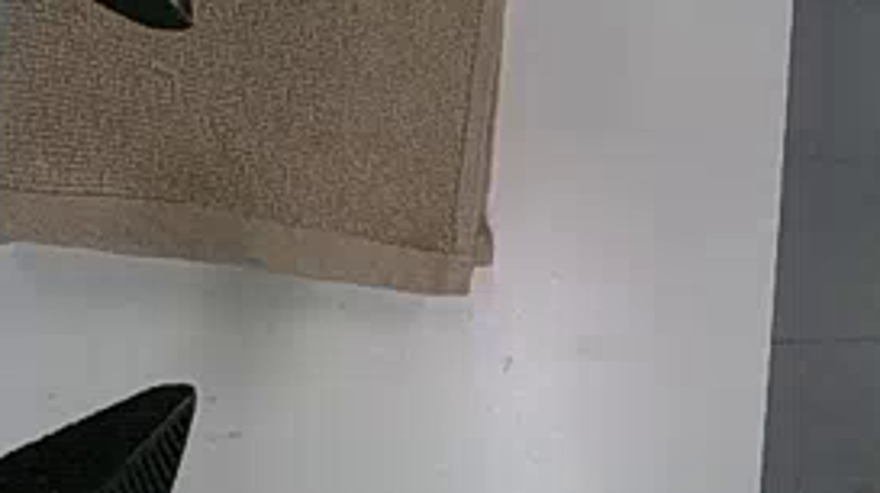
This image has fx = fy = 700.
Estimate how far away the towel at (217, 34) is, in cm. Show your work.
Real size ~ 16.5 cm
Edges: (6, 17), (500, 59)
Size in pixels = sqrt((500 - 6)**2 + (59 - 17)**2) = 496 px
Distance from the camera = focal length * real size / size in pixels = 700 * 16.5 / 496 = 23.3 cm
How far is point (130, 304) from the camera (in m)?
0.225
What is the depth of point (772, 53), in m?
0.361
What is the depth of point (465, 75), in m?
0.271
